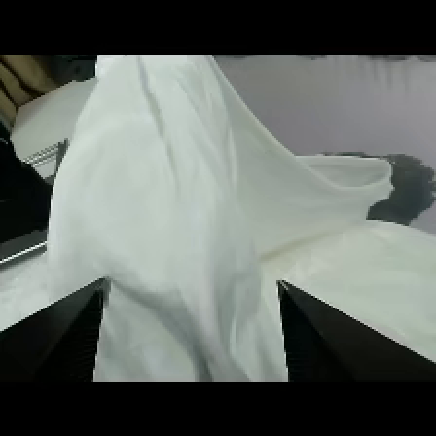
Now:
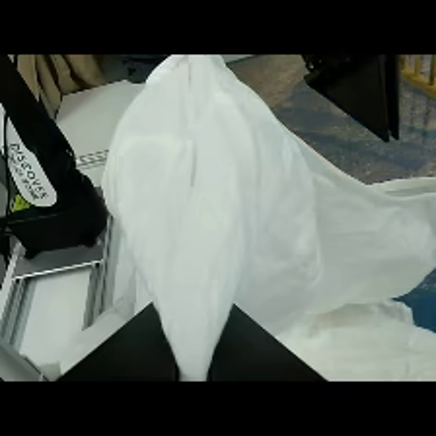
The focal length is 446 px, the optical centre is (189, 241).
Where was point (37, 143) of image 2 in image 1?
out of view
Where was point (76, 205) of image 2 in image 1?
[19, 190]
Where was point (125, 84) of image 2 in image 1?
[76, 83]
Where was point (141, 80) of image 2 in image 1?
[88, 76]
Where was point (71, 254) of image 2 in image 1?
[25, 240]
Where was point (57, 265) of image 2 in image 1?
[10, 253]
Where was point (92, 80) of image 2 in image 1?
[43, 87]
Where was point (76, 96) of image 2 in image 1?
[30, 105]
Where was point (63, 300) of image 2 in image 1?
[21, 284]
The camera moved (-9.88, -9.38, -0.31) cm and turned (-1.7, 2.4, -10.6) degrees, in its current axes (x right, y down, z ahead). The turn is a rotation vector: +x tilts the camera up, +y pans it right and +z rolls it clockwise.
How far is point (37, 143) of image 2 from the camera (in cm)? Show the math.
Same point in image 1: out of view, so can't triangulate
Depth: about 61.4 cm
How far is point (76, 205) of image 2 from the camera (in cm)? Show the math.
Same point in image 1: (19, 190)
Lens distortion: small
Without the rotation = (19, 190) rotated by (1.7, -2.4, 10.6) degrees = (10, 143)
Shift in x = 10 - 76 = -66 px
Pixels from centre = 10 - 189 = -179 px
Depth = (focal length * move right - pixels from centre * move ahead) / shift = (446 * (-9.88) - (-179) * (-0.31)) / (-66) = (-4406.48 - 55.49) / (-66) = -4461.97 / (-66) = 67.6 cm
